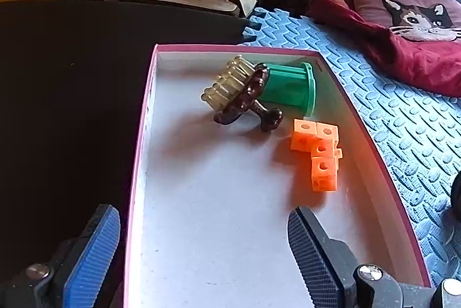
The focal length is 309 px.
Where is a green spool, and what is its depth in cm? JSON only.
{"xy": [288, 90], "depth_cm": 28.2}
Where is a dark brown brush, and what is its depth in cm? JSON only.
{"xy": [245, 97], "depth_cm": 23.6}
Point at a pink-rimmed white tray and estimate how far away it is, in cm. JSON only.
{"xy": [144, 128], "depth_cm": 24.5}
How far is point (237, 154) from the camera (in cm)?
25.2
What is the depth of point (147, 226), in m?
0.202
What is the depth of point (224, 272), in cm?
18.1
